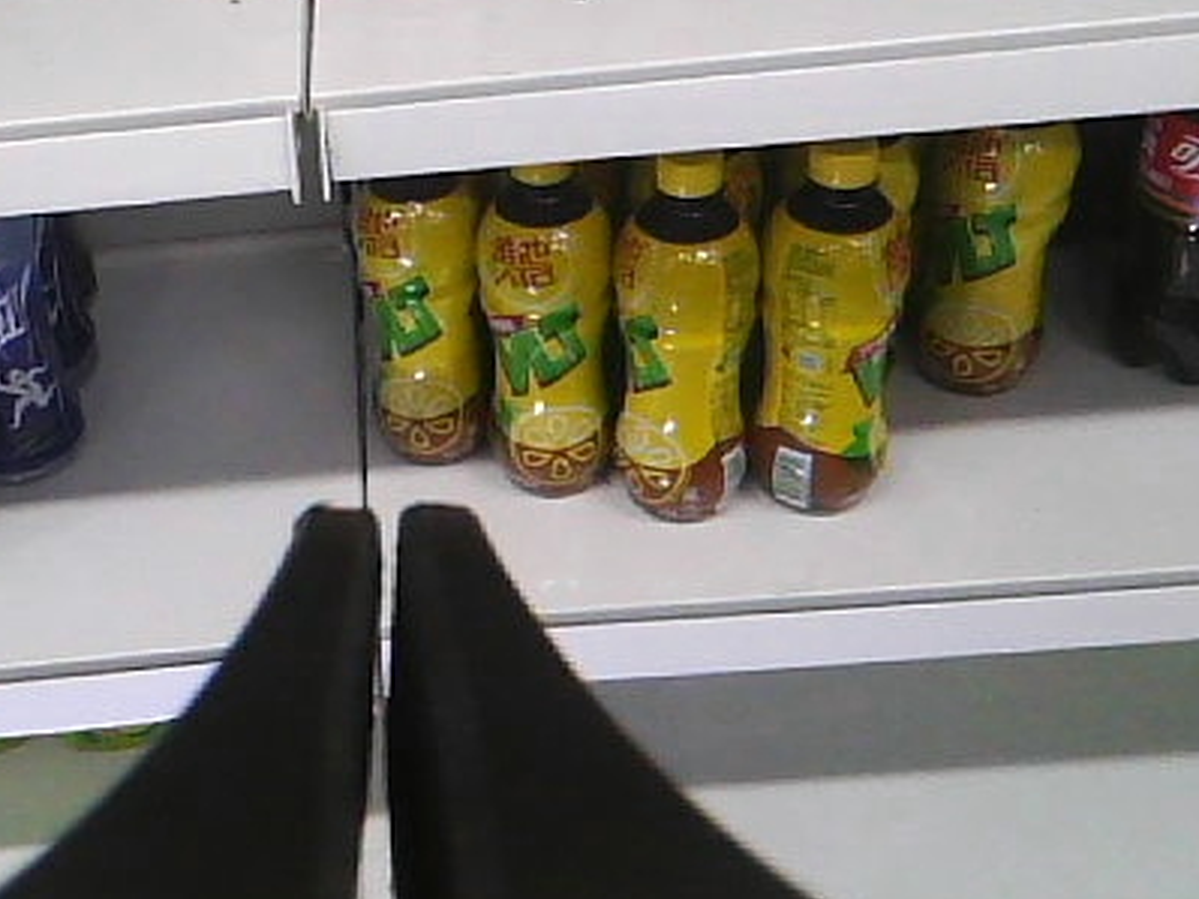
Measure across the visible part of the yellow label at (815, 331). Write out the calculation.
Physical span ≈ 5.5 cm
Edge pixels: (767, 327), (890, 338)
Span in pixels = √((890 − 767)² + (338 − 327)²) = 123 px
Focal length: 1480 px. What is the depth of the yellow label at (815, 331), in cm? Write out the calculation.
Depth = focal length × physical span ÷ span in pixels = 1480 × 5.5 ÷ 123 = 66.2 cm
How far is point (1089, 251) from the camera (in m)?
0.90
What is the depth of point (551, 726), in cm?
8.4
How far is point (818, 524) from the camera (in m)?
0.75
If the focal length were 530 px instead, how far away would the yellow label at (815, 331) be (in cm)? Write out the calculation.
Depth = focal length × physical span ÷ span in pixels = 530 × 5.5 ÷ 123 = 23.7 cm
